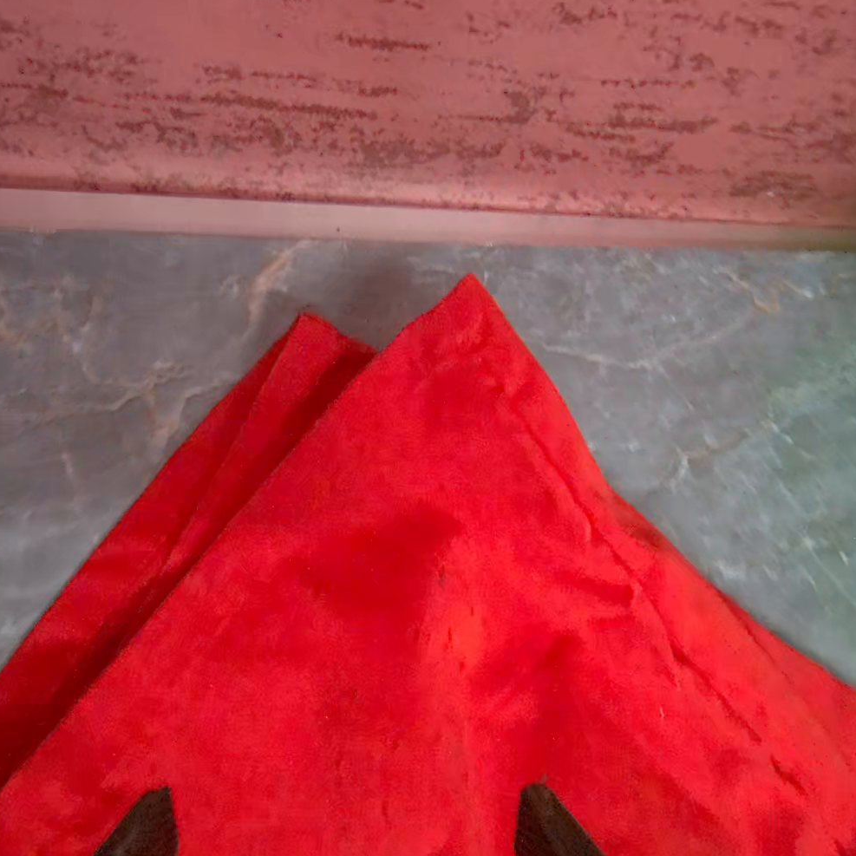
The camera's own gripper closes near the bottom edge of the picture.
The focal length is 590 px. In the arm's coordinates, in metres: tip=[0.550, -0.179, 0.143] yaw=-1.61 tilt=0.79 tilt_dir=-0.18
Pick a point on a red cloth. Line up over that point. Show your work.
Red cloth: pixel (377, 621)
Where the gripper would land: (291, 752)
Offset right in the picture ≈ 0.031 m
Offset up in the picture ≈ 0.041 m
Picture right, in the arm's axes = (cos(yaw), sin(yaw)) = (cos(-1.61), sin(-1.61)) = (-0.039, -0.999)
Picture up, in the arm's axes = (-sin(yaw), cos(yaw)) = (0.999, -0.039)
Move = offset right × picture right + offset up × picture up = 0.031 × (-0.039, -0.999) + 0.041 × (0.999, -0.039) = (0.040, -0.033) m
Goal = tip + move = (0.550, -0.179) + (0.040, -0.033) = (0.590, -0.212) m
Length of the move = √(0.040² + (-0.033)²) = 0.052 m
Lined up already (within 0.02 m)? 0.052 ≥ 0.02, so no
